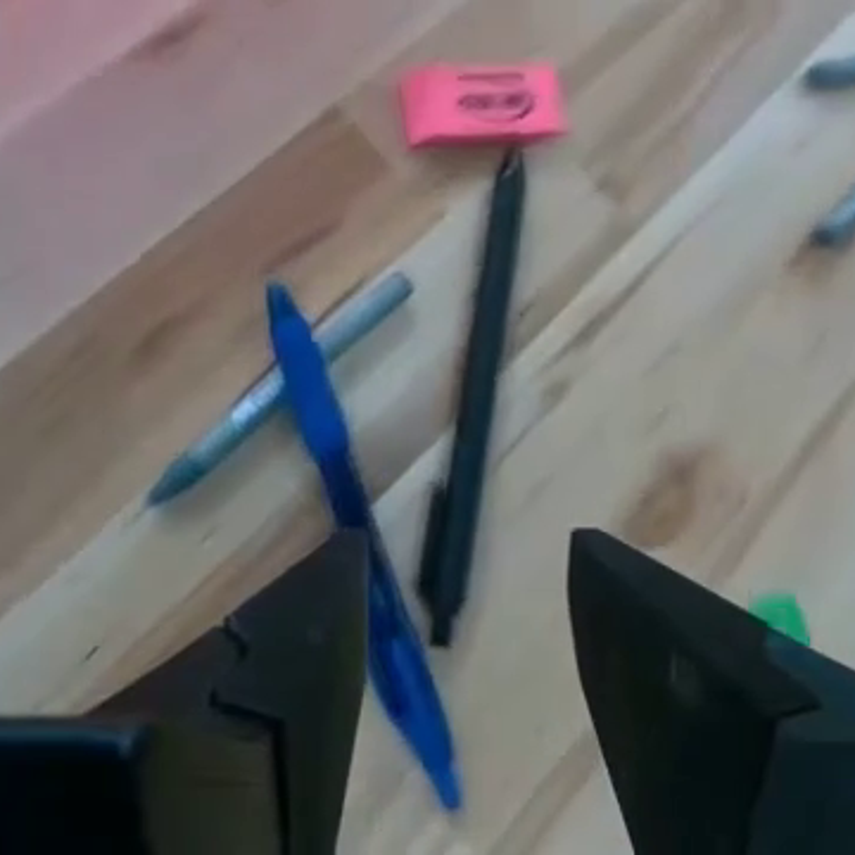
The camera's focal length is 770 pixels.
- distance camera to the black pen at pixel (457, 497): 8 in
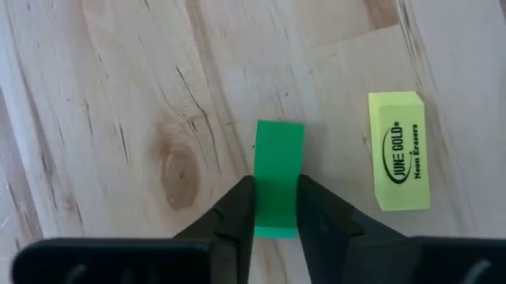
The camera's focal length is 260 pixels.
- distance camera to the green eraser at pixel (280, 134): 4 in
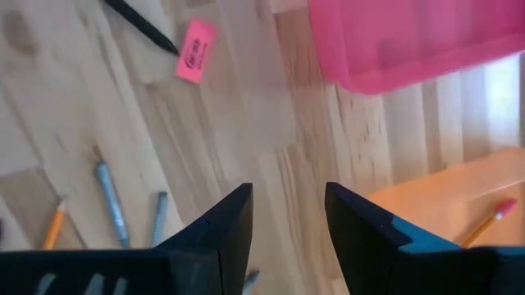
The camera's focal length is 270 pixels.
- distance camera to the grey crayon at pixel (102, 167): 9 in
